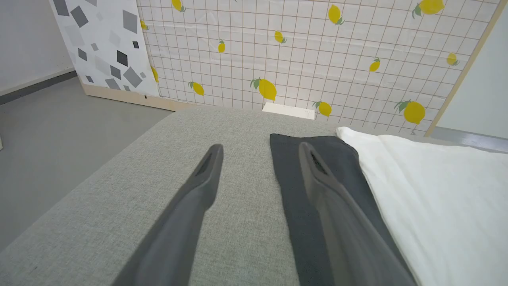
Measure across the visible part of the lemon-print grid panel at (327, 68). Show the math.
Actual size ≈ 124.1 cm
Edge pixels: (154, 68), (463, 68)
Size in pixels = 463 − 154 = 309 px
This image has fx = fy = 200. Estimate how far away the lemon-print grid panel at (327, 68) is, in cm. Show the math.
Distance = focal length × actual size ÷ size in pixels = 200 × 124.1 ÷ 309 = 80.3 cm
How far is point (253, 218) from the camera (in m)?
0.185
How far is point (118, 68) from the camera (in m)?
1.012
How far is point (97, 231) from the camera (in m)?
0.177
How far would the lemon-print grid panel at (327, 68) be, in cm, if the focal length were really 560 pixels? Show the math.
Distance = focal length × actual size ÷ size in pixels = 560 × 124.1 ÷ 309 = 224.9 cm
